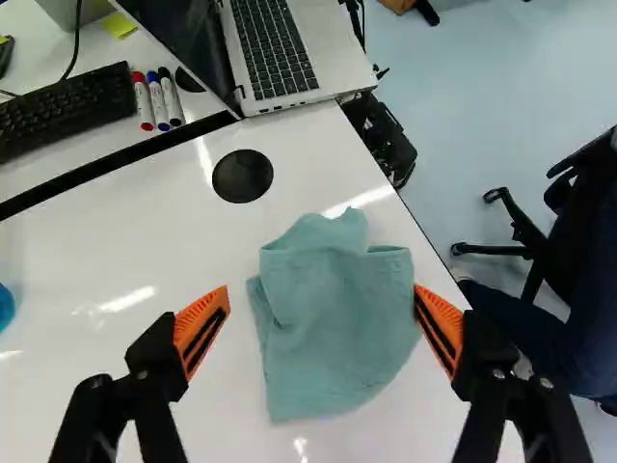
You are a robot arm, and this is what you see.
Which object has the greater depth, the spot at pixel column 476, row 30 or the spot at pixel column 305, row 338?
the spot at pixel column 476, row 30
How far does the camera sit from the spot at pixel column 449, row 341? Answer in inches.
5.0 inches
The spot at pixel column 487, row 139 and the spot at pixel column 336, row 291: which one is nearer to the camera?
the spot at pixel column 336, row 291
Estimate depth: the spot at pixel column 161, row 29. Answer in inches.
9.5 inches
In this picture, how far from the camera is the spot at pixel column 152, row 120? Answer in inches.
13.9 inches
Give an estimate of the distance between the spot at pixel column 476, row 30 and the spot at pixel column 449, row 341. Answer in inches.
91.1 inches
